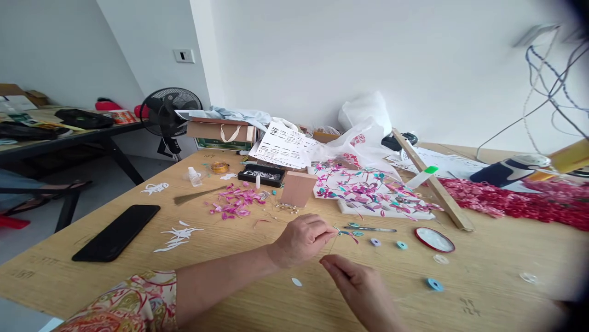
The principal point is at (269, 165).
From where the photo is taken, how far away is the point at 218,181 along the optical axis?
1.714 feet

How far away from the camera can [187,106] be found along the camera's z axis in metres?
0.921

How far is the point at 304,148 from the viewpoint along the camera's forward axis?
70.3cm

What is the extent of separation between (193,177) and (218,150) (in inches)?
13.31

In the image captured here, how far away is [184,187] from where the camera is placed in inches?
19.31

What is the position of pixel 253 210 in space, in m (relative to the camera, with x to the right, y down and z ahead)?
(-0.045, 0.170, 0.412)

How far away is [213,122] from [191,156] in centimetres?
24.3

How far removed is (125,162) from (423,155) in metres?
2.001

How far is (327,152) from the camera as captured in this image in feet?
2.040

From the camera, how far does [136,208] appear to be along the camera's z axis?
39.6cm

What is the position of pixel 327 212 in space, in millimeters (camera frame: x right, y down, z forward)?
(175, 184, 428)

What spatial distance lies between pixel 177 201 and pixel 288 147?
1.682 ft

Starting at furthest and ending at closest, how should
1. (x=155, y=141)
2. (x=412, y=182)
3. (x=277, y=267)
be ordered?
1. (x=155, y=141)
2. (x=412, y=182)
3. (x=277, y=267)

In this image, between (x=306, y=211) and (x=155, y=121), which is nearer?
(x=306, y=211)

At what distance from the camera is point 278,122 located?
2.473ft

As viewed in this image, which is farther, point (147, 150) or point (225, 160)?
point (147, 150)

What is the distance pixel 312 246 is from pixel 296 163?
0.414 metres

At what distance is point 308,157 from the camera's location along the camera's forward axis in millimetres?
645

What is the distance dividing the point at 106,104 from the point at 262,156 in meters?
1.698

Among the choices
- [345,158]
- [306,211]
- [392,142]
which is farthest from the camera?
[392,142]

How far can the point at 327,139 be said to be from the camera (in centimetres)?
77.0

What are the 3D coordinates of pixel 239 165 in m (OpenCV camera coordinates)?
(-0.132, 0.001, 0.638)

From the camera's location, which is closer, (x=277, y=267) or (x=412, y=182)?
(x=277, y=267)
